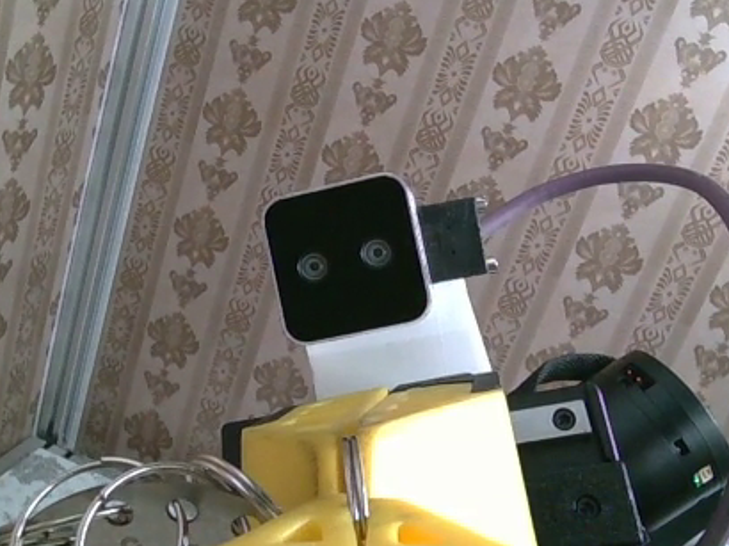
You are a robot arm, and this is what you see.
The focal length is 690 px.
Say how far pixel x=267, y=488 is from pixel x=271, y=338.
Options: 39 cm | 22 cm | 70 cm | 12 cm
70 cm
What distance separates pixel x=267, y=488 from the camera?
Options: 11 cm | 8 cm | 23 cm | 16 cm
11 cm
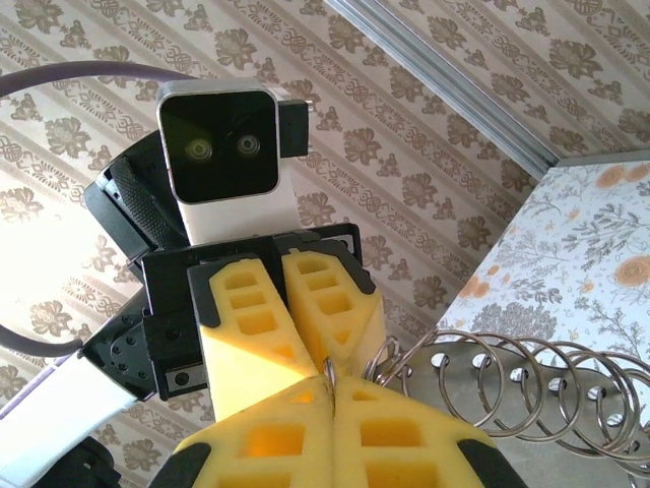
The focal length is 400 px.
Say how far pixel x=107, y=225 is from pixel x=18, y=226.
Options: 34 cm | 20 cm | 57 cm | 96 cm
57 cm
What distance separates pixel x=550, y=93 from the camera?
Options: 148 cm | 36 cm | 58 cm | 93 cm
58 cm
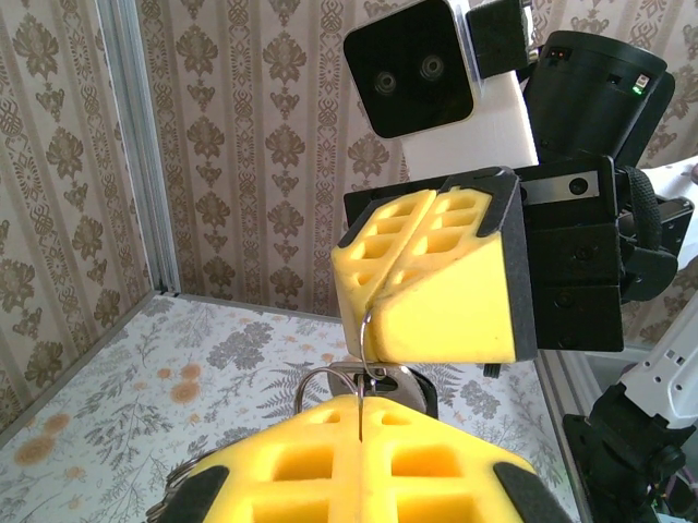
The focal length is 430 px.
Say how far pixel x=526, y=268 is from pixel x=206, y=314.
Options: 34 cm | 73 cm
73 cm
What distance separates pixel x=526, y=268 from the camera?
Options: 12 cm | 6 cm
12 cm
